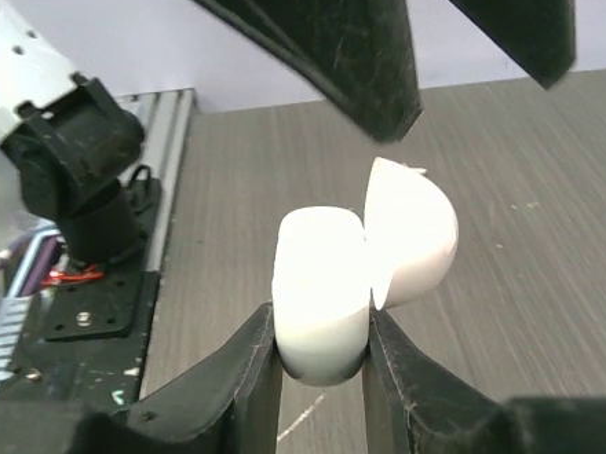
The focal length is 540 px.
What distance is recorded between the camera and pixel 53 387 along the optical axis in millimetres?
383

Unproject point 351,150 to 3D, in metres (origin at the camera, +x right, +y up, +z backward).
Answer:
(0.053, 0.081, -0.578)

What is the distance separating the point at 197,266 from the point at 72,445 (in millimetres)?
440

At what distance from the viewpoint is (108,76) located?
2.341 ft

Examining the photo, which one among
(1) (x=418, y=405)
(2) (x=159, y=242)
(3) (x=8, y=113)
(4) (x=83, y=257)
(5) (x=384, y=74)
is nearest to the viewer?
(1) (x=418, y=405)

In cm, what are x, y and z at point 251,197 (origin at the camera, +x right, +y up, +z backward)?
(-5.0, 2.9, -53.7)

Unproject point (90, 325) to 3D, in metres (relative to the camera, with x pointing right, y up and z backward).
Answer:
(-0.163, -0.076, -0.419)

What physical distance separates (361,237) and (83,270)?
1.292 feet

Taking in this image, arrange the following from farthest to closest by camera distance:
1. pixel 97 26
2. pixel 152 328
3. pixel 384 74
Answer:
pixel 97 26 > pixel 152 328 > pixel 384 74

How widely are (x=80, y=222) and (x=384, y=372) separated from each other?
38.8cm

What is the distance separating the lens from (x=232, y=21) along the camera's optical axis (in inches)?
5.34

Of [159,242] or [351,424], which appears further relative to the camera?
[159,242]

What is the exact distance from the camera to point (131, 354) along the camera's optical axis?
0.401m

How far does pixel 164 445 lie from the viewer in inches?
1.75

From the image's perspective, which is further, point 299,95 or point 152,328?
point 299,95

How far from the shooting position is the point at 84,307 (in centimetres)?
43.4

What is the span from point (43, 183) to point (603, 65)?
0.706 meters

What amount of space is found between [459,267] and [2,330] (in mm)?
368

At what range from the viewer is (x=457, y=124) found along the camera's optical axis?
59.7 centimetres

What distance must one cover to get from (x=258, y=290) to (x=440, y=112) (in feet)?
1.063

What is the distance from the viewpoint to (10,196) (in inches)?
22.92

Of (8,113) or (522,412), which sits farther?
(8,113)

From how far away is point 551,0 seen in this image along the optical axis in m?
0.180
